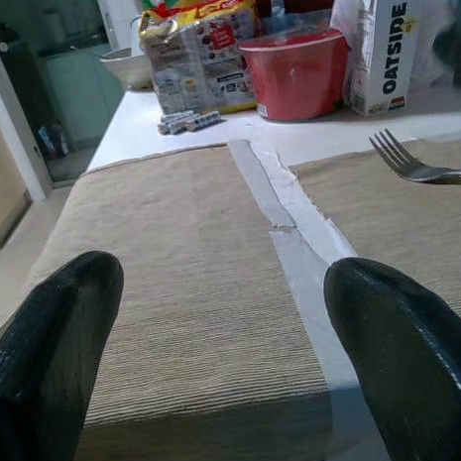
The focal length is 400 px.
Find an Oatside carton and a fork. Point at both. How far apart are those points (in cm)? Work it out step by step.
Oatside carton: pixel (385, 55), depth: about 38.9 cm
Fork: pixel (433, 169), depth: about 30.2 cm
Difference in the image plane: about 12.7 cm
Depth difference = 38.9 - 30.2 = 8.7 cm
Straight-line distance = sqrt(difference in the image plane^2 + depth difference^2) = sqrt(12.7^2 + 8.7^2) = 15.4 cm
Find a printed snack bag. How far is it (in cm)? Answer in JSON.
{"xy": [195, 58], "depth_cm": 50.4}
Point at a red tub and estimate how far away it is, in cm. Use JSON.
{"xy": [299, 74], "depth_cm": 42.4}
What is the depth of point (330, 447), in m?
0.194
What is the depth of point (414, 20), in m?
0.374
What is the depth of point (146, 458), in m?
0.189
